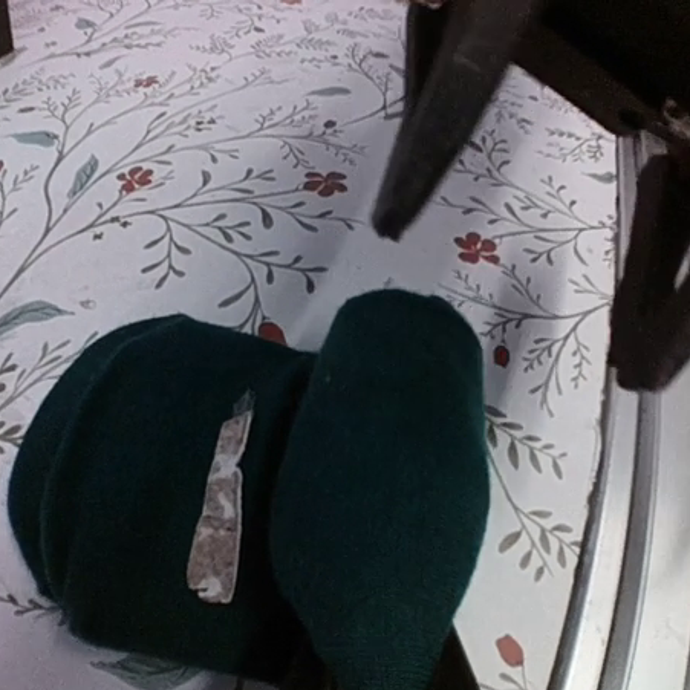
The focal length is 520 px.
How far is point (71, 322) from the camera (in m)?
0.133
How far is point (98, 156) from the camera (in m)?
0.178
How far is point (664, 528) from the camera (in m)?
0.134
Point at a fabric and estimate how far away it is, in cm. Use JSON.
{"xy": [381, 490], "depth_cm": 8.0}
